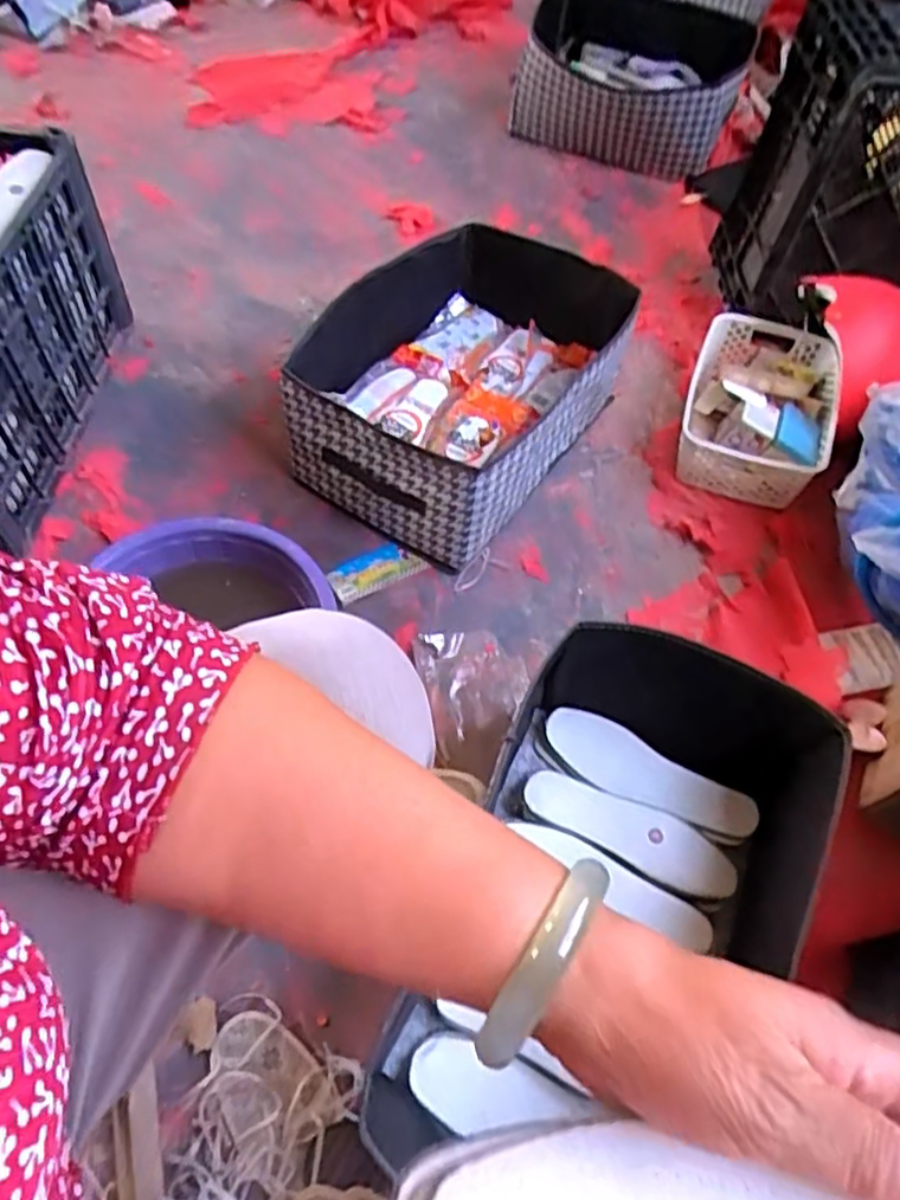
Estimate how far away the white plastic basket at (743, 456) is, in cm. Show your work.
Edges: (784, 324), (739, 501)
Physical span ≈ 26.3 cm
Apparent span = √((784 - 739)² + (501 - 324)²) = 183 px
Focal length ≈ 750 px
Distance from the camera = focal length · physical span / apparent span = 750 · 26.3 / 183 = 107.8 cm
